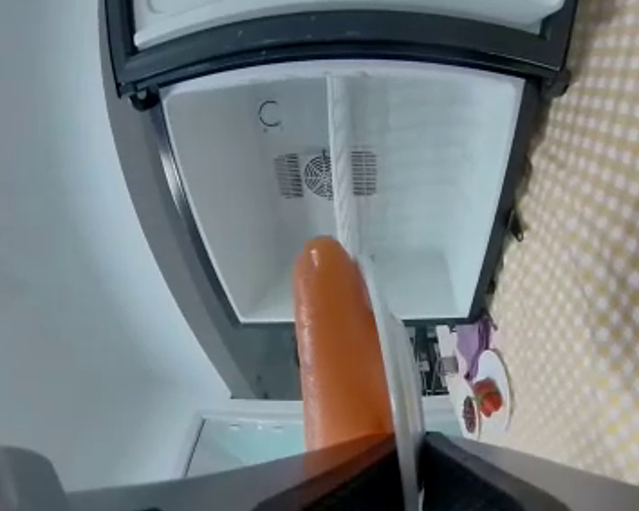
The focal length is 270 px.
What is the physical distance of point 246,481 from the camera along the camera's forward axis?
0.065m

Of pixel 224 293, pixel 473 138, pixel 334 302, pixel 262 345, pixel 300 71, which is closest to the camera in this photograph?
pixel 334 302

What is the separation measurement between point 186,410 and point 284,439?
80.2 cm

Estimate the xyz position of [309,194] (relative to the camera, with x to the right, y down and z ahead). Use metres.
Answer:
(-0.022, -0.120, 0.560)

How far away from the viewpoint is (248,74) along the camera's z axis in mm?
293

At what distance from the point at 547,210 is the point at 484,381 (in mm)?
313

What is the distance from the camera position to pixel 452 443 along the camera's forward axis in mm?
75

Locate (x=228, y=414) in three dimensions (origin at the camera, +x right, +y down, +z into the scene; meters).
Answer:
(-0.736, 1.109, 1.875)

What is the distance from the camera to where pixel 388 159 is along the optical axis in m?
0.498

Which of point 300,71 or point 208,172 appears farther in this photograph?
point 208,172

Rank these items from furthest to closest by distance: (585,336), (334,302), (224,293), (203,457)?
(203,457) → (224,293) → (585,336) → (334,302)

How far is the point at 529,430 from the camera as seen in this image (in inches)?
9.32

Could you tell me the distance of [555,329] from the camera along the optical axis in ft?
0.700

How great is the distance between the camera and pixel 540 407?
0.728 ft

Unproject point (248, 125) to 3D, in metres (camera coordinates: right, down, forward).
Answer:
(-0.132, -0.225, 0.492)

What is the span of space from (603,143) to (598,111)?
0.113 feet

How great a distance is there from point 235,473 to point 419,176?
524mm

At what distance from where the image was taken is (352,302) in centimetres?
10.7

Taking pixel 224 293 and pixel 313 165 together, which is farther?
pixel 313 165

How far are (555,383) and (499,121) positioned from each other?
329 millimetres

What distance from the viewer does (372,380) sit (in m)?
0.097

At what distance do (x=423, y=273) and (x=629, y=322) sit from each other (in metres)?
0.398

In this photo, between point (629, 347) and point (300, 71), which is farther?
point (300, 71)
